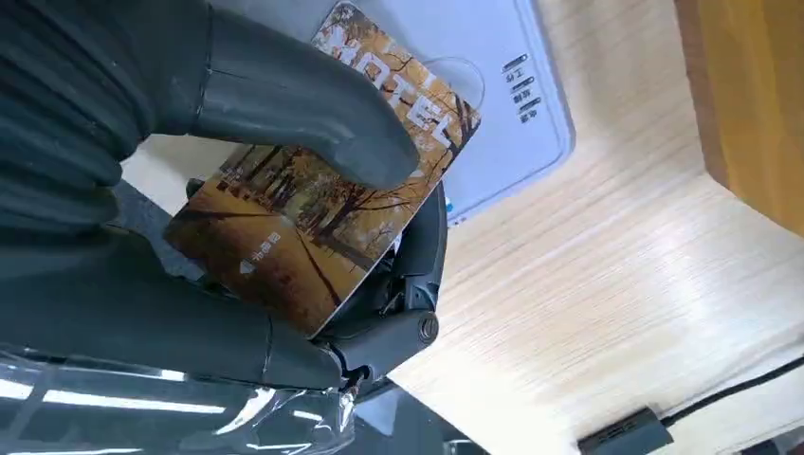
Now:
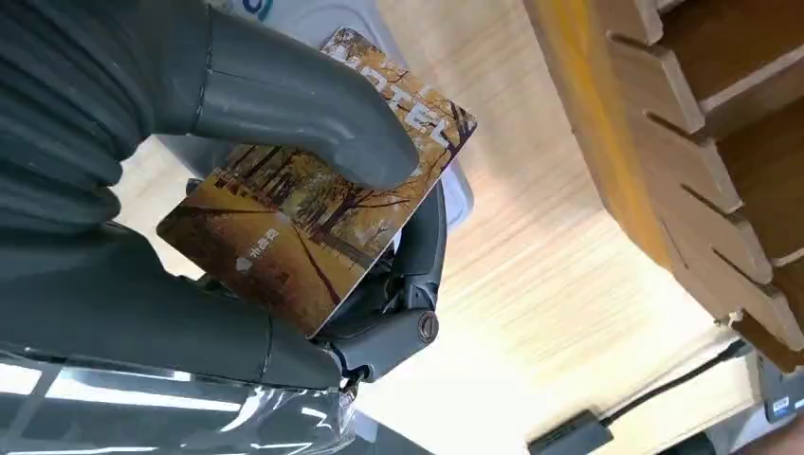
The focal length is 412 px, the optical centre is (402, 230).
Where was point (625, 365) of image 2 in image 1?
[696, 360]
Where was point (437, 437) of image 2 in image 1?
[484, 426]
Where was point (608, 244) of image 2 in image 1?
[702, 217]
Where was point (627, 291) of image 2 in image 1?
[713, 275]
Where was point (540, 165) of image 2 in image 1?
[641, 115]
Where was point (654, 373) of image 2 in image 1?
[727, 372]
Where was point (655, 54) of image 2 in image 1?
out of view
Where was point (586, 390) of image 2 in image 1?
[650, 384]
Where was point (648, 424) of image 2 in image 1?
[711, 427]
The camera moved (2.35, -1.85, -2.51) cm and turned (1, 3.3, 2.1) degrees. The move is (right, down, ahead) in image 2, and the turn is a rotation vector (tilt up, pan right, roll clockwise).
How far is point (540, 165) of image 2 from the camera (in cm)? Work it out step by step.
In image 1: (641, 115)
Lens distortion: small
Corrected for the turn = (641, 115) rotated by (-1, -3.3, -2.1) degrees = (605, 118)
Disparity in x = 605 - 540 = 65 px
Pixels from centre = 605 - 402 = 203 px
Depth = (focal length * move right - pixels from centre * move ahead) / disparity = (412 * 2.35 - 203 * (-2.51)) / 65 = (968.2 - (-509.53)) / 65 = 1477.73 / 65 = 22.7 cm
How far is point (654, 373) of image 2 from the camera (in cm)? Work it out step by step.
In image 1: (727, 372)
Lens distortion: small
Corrected for the turn = (727, 372) rotated by (-1, -3.3, -2.1) degrees = (697, 363)
Disparity in x = 697 - 654 = 43 px
Pixels from centre = 697 - 402 = 295 px
Depth = (focal length * move right - pixels from centre * move ahead) / disparity = (412 * 2.35 - 295 * (-2.51)) / 43 = (968.2 - (-740.45)) / 43 = 1708.65 / 43 = 39.7 cm
